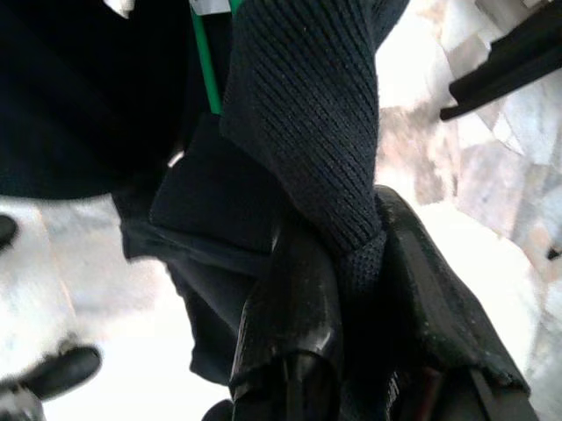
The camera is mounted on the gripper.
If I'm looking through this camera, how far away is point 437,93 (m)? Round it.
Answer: Approx. 1.10 metres
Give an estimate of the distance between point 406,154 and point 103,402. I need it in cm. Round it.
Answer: Approx. 93 centimetres
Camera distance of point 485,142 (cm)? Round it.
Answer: Approx. 113 centimetres
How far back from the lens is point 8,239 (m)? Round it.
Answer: Approx. 0.66 metres
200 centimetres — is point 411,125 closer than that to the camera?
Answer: Yes
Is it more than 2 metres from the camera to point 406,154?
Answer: No
